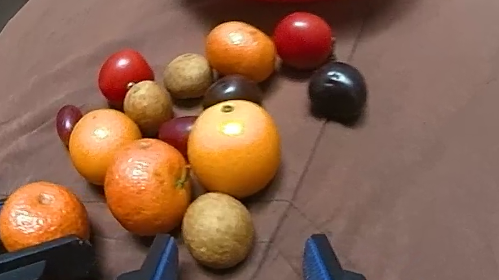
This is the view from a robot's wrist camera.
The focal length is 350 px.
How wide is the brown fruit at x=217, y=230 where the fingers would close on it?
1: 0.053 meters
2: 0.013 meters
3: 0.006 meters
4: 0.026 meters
4

